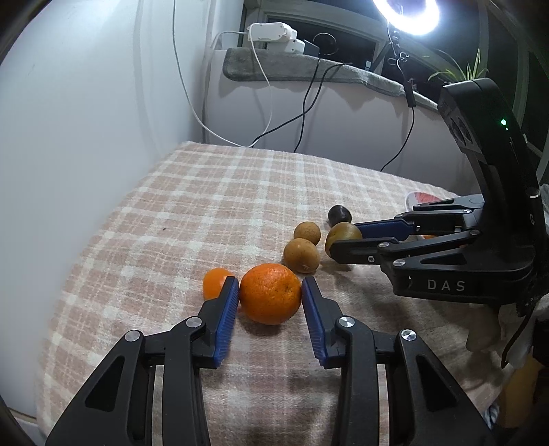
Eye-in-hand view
Which sits further from the lens, the point at <414, 149> or the point at <226, 309>? -> The point at <414, 149>
From the camera's point of view, which is nearer: the point at <359, 127> or the point at <304, 302>? -> The point at <304, 302>
How far is the point at <162, 303> from me, looking through this camera? In cm, please. -> 12.8 cm
Could you estimate how far the point at <204, 343> is from the camera? In cm, please. -> 6.9 cm
Depth reading at the point at <303, 343>? In cm, please. -> 12.2 cm
how far is the point at <359, 127> from the point at <226, 309> in real life
In cm, please. -> 51.7 cm
